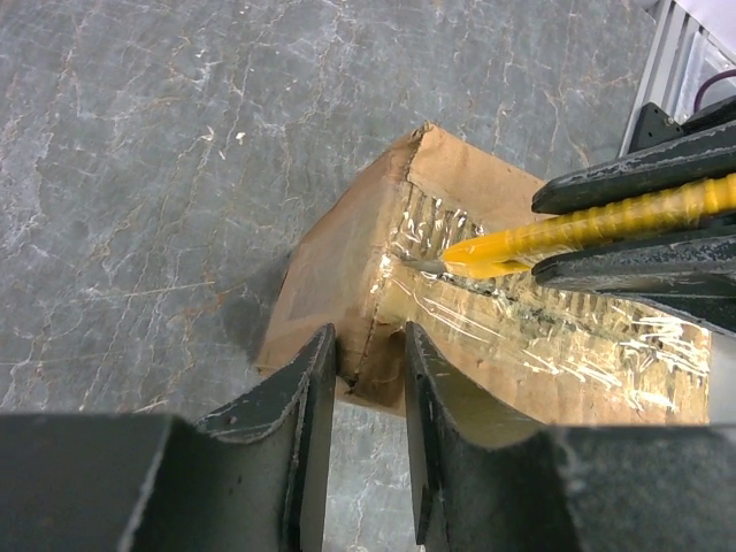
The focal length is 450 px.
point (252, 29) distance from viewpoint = 39 cm.
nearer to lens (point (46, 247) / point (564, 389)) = Point (564, 389).
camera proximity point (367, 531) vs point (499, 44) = Point (367, 531).
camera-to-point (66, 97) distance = 32 cm.
